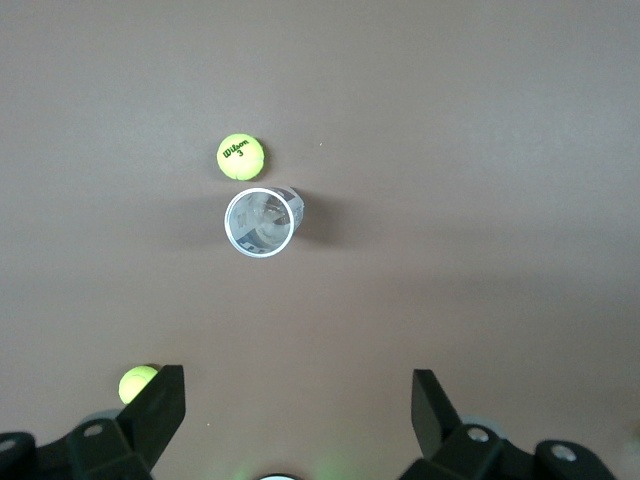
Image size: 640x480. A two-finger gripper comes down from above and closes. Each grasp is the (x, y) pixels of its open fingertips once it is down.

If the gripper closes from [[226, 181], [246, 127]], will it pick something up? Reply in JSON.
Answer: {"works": true}

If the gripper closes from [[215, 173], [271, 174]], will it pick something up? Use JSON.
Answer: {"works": false, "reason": "slips"}

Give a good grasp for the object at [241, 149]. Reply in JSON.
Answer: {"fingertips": [[219, 175], [264, 139]]}

